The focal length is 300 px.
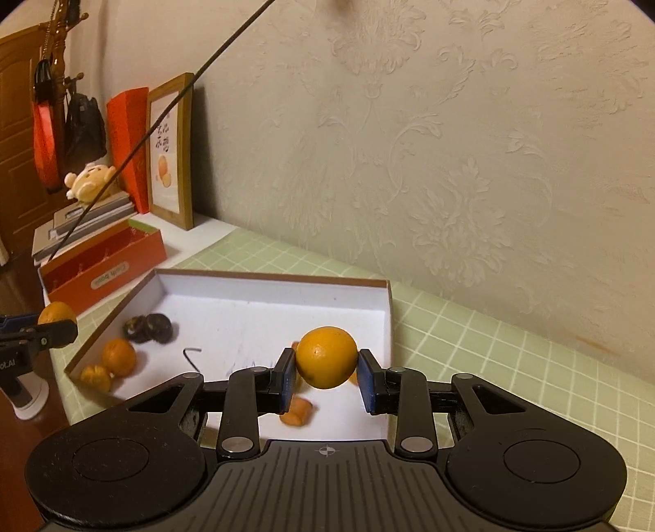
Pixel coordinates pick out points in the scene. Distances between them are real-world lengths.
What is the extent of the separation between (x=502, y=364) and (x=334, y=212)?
31.6 centimetres

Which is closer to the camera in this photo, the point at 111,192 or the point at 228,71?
the point at 228,71

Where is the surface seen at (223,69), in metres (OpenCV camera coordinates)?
(-0.195, -0.400, 0.443)

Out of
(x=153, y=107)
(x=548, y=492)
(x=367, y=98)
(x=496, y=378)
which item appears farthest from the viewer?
(x=153, y=107)

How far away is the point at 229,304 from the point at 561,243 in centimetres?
41.2

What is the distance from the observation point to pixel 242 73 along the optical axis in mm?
424

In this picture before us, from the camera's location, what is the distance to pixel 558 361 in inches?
10.60

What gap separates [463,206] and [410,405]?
12.39 inches

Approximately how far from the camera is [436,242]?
0.373 meters

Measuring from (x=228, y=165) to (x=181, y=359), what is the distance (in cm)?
41.5

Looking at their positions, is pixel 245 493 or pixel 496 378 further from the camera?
pixel 496 378

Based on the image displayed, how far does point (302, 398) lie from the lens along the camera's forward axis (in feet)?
0.800

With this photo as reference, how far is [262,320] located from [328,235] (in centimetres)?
19.3

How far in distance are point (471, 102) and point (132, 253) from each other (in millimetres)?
530

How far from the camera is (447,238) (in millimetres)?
361

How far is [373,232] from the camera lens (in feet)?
1.403

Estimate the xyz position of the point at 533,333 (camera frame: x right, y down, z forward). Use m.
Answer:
(0.267, 0.064, 0.330)

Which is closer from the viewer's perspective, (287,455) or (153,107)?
(287,455)

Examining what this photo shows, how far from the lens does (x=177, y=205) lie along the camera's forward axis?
60.4cm

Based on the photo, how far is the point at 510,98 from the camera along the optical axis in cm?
23.1

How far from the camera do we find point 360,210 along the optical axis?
1.389ft

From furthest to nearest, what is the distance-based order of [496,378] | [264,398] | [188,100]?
[188,100], [496,378], [264,398]

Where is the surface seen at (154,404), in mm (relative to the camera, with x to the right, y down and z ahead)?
(-50, 35, 73)
